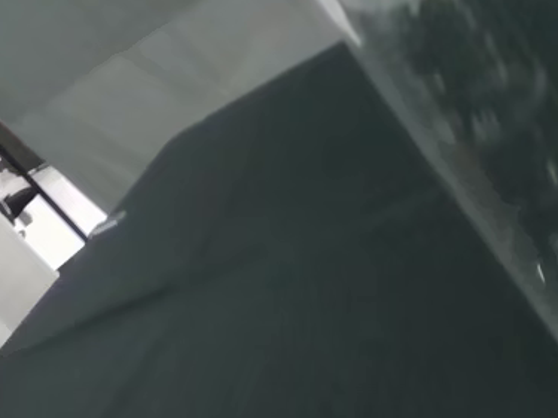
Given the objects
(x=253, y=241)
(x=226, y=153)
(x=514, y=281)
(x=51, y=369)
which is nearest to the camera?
(x=514, y=281)

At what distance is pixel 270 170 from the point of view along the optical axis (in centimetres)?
68.7

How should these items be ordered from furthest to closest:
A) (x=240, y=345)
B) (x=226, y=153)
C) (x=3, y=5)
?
(x=3, y=5), (x=226, y=153), (x=240, y=345)

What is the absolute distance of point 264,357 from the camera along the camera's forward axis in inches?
17.91

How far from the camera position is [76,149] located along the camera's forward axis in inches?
99.55

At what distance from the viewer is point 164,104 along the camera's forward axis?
2273 mm

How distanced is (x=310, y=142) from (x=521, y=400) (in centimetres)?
38.9

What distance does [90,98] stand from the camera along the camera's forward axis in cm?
236.5

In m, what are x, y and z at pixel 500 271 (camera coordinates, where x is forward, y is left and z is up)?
(0.381, -0.093, -0.026)

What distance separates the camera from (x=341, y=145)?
630 millimetres

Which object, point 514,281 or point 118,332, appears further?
point 118,332

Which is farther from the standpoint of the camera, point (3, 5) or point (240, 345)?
point (3, 5)

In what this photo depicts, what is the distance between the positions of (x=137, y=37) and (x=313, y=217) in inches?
66.40

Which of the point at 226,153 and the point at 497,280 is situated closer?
the point at 497,280

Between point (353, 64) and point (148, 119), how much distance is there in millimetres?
1619

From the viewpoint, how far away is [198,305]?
566 mm

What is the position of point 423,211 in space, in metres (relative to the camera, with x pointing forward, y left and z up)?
(0.471, -0.075, -0.002)

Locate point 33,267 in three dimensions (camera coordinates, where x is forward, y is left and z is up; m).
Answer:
(2.915, 0.789, -0.187)

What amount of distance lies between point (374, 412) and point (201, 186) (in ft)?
1.441

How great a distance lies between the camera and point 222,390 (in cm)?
45.7

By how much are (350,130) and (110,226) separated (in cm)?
32.0

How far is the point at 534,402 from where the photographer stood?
0.307m
